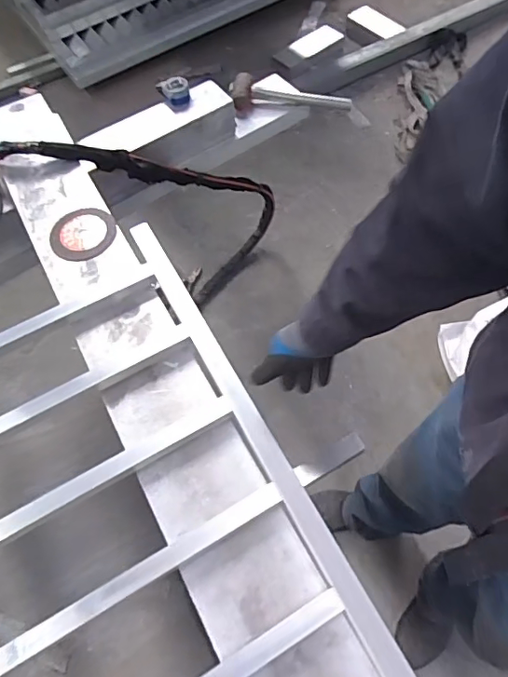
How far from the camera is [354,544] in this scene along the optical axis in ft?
4.281

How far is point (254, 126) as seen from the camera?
1272mm

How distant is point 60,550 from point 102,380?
769 millimetres

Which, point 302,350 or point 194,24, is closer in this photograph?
point 302,350

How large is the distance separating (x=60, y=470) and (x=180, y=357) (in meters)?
0.800

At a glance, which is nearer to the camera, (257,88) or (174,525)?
(174,525)

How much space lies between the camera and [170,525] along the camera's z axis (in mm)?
701

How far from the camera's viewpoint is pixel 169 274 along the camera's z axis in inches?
32.42

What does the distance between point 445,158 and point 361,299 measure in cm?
17.0

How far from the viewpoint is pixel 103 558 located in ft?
4.419

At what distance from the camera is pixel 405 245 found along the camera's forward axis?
48.1cm

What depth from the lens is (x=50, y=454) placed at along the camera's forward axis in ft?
4.536

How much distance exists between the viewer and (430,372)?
57.41 inches

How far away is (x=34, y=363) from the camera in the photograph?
1.540m

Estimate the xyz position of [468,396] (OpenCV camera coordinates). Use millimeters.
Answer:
(214, 56, 532)

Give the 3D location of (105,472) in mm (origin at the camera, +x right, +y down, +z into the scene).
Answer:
(-195, 174, 702)

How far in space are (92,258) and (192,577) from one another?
541 millimetres

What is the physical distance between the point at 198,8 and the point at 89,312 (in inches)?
87.94

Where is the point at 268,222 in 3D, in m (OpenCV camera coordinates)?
(0.049, -0.382, 1.672)

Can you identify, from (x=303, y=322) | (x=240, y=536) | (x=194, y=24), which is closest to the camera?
(x=303, y=322)

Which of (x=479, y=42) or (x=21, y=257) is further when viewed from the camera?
(x=479, y=42)

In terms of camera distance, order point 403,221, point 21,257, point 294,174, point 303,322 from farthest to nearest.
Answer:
point 294,174 > point 21,257 > point 303,322 > point 403,221

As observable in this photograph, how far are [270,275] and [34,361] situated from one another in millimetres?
768
